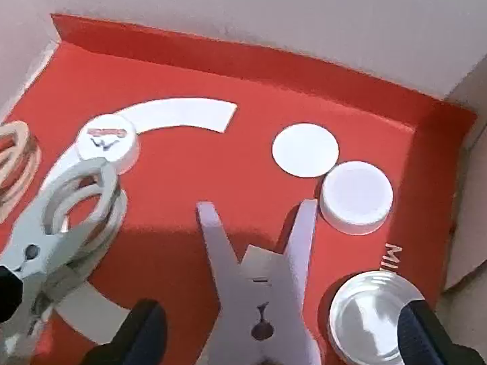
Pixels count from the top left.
Query: Turn the image a quarter turn anticlockwise: which of the upturned lid located at 370,322 or the plain white cap located at 355,196 is then nearer the left-hand edge? Answer in JSON.
Result: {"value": "the plain white cap"}
Query: Is the x-value of the upturned lid located at 370,322 larger than that of the grey clip located at 51,242 in the image? Answer in JSON.
Result: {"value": "yes"}
Query: To reach the grey clip located at 51,242 starting at the upturned lid located at 370,322, which would be the wrong way to move in the image, right or left? Answer in JSON.
Result: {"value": "right"}
Query: Cropping in from just one edge, from which edge, bottom or top, would the grey clip located at 51,242 survive longer than the lilac clip located at 266,329? Answer in JSON.
Result: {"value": "bottom"}
Query: In a top-to-bottom list of what's in the photo, would the lilac clip located at 266,329 be placed after the grey clip located at 51,242? Answer in JSON.
Result: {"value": "yes"}
Query: Cropping in from just one edge, from which edge, top or bottom, would the upturned lid located at 370,322 survive longer than the plain white cap located at 355,196? Answer in JSON.
Result: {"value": "top"}
